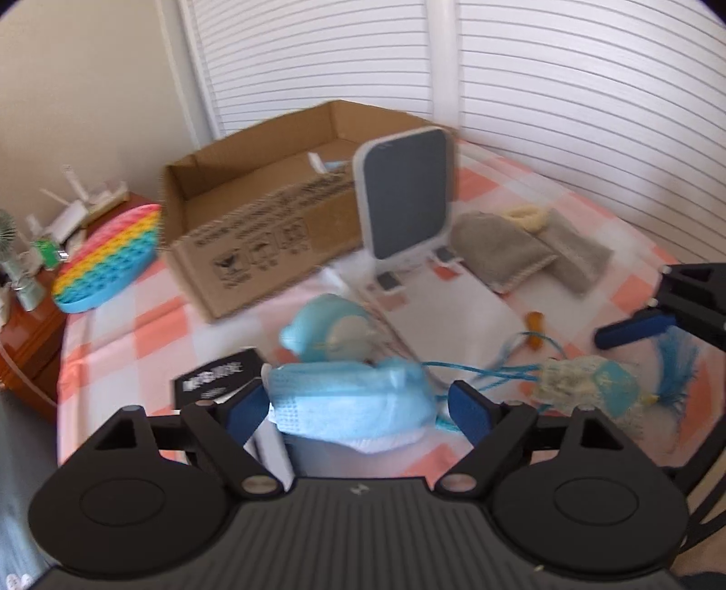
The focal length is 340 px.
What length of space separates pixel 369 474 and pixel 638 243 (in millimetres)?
318

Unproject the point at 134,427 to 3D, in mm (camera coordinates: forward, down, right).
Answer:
(75, 34, -63)

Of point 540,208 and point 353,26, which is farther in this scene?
point 353,26

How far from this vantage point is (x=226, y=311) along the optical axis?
24.2cm

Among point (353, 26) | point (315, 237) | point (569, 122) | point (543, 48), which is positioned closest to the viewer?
point (315, 237)

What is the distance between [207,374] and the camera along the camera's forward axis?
0.19 meters

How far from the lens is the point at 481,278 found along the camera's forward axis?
0.766 ft

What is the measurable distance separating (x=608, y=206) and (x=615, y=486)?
49.7cm

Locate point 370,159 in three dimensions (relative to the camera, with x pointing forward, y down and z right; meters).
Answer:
(0.165, -0.076, 0.006)

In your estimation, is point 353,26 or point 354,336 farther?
point 353,26

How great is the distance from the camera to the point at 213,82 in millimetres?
738

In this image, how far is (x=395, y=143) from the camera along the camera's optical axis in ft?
0.54

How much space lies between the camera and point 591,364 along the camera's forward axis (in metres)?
0.15

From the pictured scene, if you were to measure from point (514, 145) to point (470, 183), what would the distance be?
172mm

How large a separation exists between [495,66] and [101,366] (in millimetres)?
578

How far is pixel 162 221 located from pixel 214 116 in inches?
32.84

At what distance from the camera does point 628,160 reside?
1.044 feet

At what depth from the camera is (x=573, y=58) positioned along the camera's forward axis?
277 mm

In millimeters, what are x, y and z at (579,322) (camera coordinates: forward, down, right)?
(200, 12, 154)

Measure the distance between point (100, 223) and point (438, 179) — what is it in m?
0.74

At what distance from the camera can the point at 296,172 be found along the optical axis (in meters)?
0.39

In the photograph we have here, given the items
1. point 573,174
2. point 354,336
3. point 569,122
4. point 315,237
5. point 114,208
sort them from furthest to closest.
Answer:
point 114,208 → point 573,174 → point 569,122 → point 315,237 → point 354,336

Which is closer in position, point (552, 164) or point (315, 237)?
point (315, 237)
